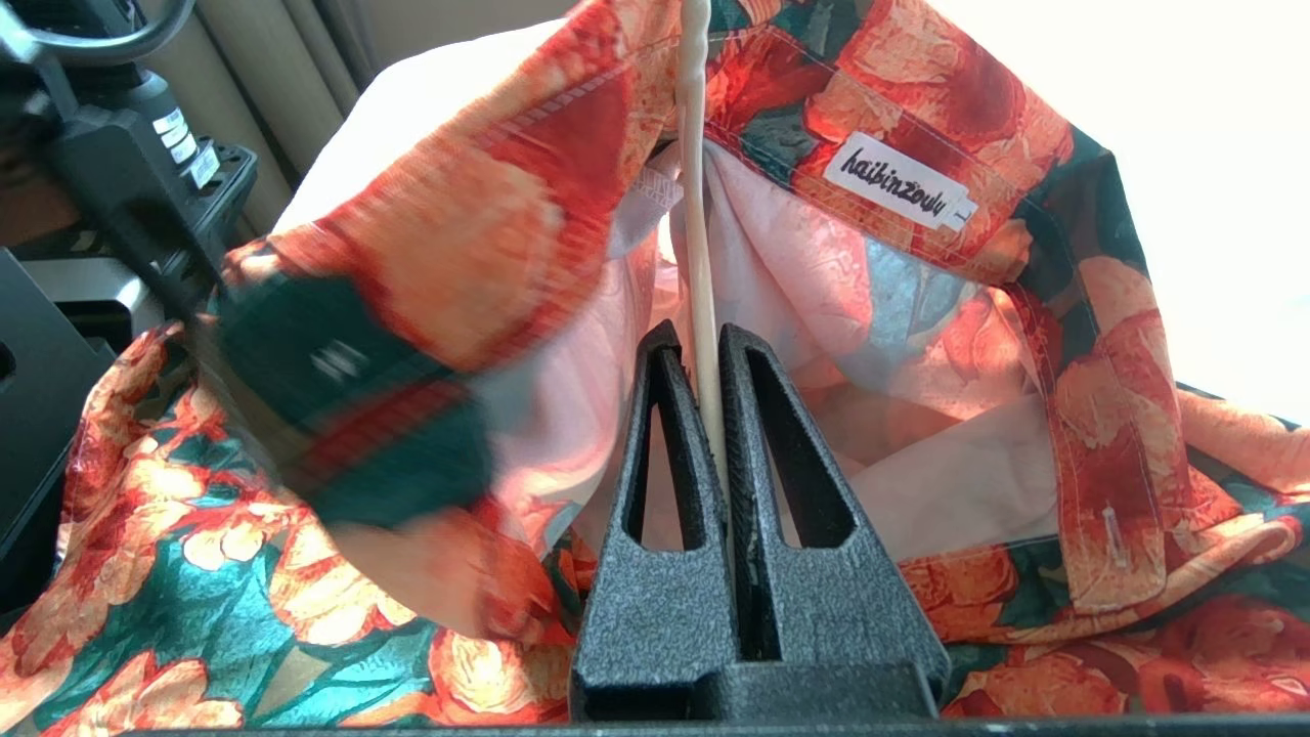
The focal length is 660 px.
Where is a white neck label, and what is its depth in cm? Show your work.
Position in the image: (871, 170)
Endpoints: (891, 209), (914, 161)
Span in pixels = √((914 − 891)² + (209 − 161)²) = 53 px
Real span ≈ 1.2 cm
Depth = focal length × real span ÷ span in pixels = 660 × 1.2 ÷ 53 = 14.9 cm
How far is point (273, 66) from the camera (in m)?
1.208
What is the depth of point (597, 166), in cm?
11.5
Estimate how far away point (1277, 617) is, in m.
0.177
